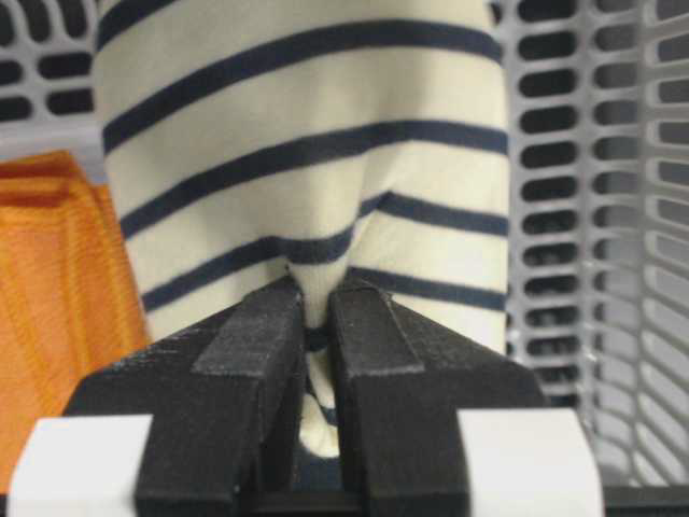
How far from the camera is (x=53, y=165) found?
0.676 feet

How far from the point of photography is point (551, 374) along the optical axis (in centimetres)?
29.7

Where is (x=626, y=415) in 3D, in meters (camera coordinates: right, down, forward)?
(0.126, 0.069, 0.292)

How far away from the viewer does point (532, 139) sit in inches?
10.12

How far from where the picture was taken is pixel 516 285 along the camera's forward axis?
28.0 cm

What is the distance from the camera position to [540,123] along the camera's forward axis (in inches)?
10.25

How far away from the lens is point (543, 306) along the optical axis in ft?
0.93

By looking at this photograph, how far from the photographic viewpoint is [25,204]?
19.9 centimetres

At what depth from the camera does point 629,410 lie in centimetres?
29.1

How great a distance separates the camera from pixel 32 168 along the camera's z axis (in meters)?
0.20
